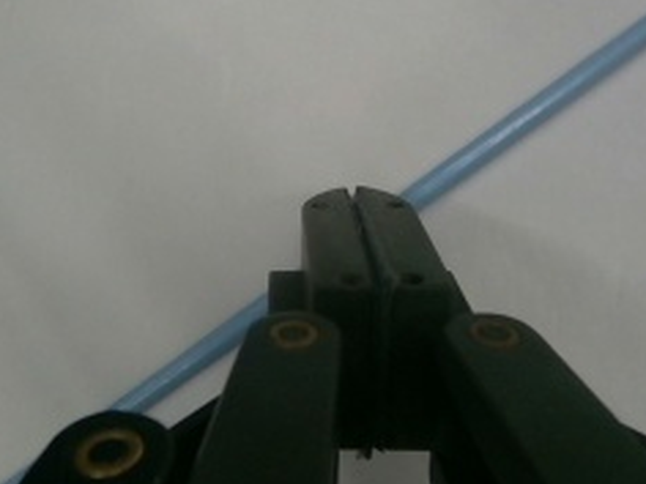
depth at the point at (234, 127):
12.4 centimeters
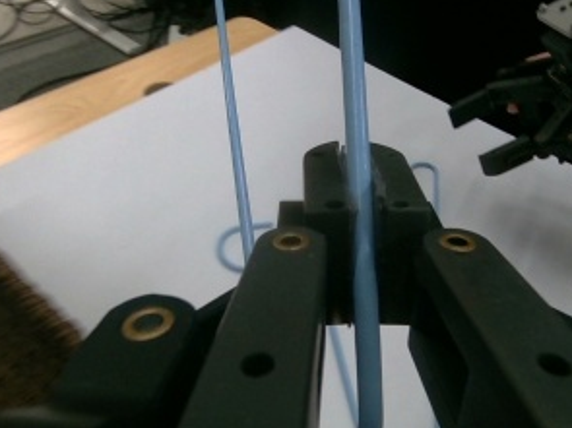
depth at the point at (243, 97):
52.2 centimeters
